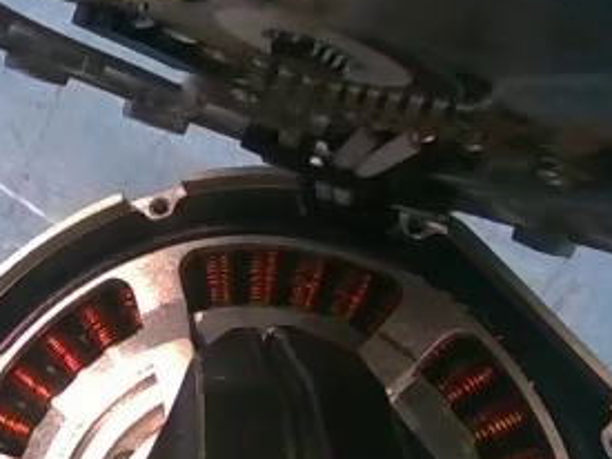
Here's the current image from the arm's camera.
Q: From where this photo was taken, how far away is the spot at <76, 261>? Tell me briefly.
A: Roughly 10.4 centimeters.
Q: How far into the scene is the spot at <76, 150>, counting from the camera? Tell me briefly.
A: About 17.7 centimeters from the camera.
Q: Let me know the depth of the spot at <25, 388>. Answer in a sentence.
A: The spot at <25, 388> sits about 10.2 centimeters away.
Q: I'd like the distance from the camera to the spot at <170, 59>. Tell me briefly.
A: Estimated at 7.4 centimeters.
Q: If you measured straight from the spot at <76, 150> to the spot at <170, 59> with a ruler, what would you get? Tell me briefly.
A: About 10.9 centimeters, straight-line.
